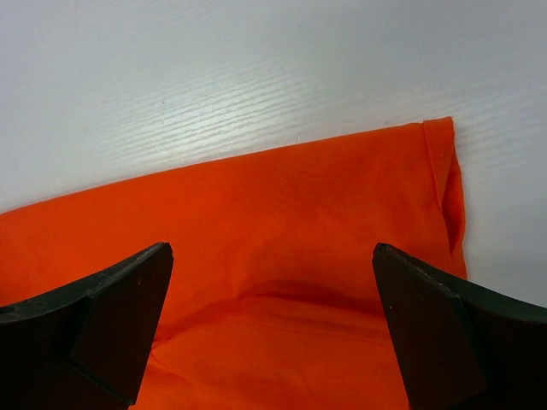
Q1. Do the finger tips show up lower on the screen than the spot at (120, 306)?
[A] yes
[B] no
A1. [B]

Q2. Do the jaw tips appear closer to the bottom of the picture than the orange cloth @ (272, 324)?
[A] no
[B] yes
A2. [A]

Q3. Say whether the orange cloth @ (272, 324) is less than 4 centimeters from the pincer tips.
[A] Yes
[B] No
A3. [B]

